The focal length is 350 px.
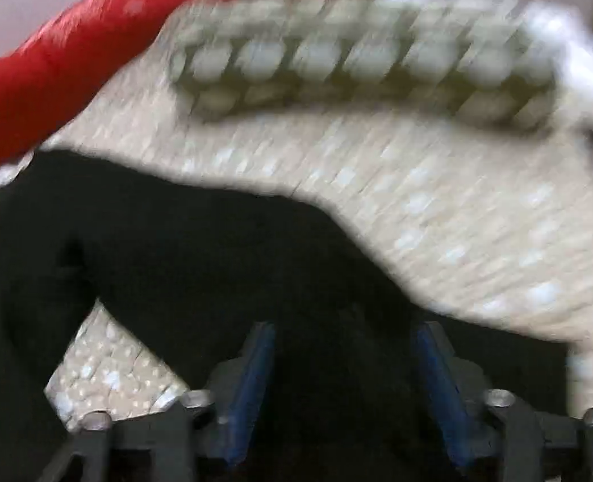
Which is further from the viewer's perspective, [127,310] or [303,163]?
[303,163]

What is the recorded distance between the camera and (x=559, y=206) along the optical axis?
209 millimetres

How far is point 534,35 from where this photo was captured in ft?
0.739

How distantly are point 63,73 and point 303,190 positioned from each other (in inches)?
17.72

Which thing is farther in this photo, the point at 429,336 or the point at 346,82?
the point at 346,82

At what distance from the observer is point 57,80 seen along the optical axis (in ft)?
1.314

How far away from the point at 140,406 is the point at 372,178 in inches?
8.48

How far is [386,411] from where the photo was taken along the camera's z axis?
5.42 inches

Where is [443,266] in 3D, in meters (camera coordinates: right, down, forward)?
(0.085, 0.015, 0.190)

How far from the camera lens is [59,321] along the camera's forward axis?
0.185 metres

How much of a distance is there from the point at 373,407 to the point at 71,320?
7.38 inches

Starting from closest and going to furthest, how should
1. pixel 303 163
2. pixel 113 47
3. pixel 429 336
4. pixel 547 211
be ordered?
pixel 429 336 → pixel 547 211 → pixel 303 163 → pixel 113 47

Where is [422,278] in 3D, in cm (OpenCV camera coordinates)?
(7.0, 2.1, 18.7)

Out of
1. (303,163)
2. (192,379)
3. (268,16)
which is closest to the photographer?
(192,379)

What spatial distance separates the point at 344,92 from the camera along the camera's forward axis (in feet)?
1.000

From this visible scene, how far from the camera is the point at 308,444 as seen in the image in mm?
134

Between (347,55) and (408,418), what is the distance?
10.98 inches

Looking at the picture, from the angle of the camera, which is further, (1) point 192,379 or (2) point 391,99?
(2) point 391,99

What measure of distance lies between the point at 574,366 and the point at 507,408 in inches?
4.40

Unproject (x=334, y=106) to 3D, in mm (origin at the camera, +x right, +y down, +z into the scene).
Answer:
(37, -138, 339)

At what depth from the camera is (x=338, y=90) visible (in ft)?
0.995

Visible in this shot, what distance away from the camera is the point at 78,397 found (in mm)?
159

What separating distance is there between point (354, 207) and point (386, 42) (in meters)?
0.157
